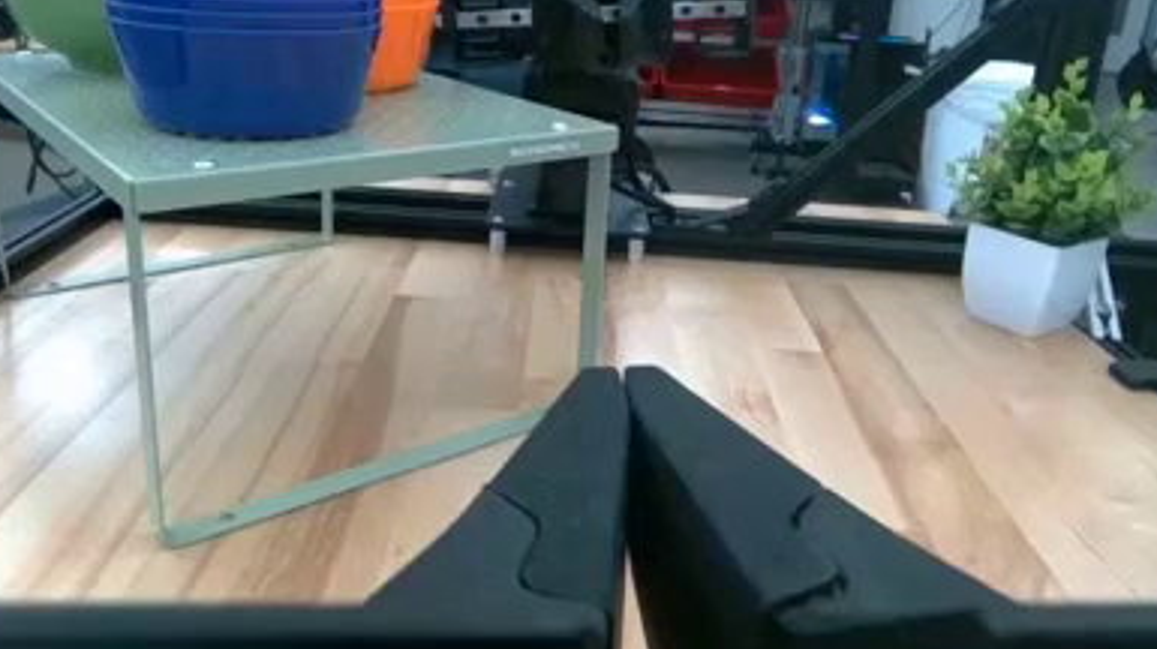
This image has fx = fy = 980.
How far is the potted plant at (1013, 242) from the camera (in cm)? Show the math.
Real size ≈ 15.1 cm
Opposite edges: (969, 312), (1097, 115)
Apparent size = √((1097 − 969)² + (312 − 115)²) = 235 px
Distance = focal length × real size / apparent size = 980 × 15.1 / 235 = 63.0 cm
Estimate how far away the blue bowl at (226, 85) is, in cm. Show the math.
Real size ≈ 9.6 cm
Opposite edges: (128, 76), (365, 85)
Apparent size = √((365 − 128)² + (85 − 76)²) = 237 px
Distance = focal length × real size / apparent size = 980 × 9.6 / 237 = 39.7 cm
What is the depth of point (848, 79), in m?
3.620
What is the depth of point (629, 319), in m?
0.632
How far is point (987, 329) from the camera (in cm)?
65.9
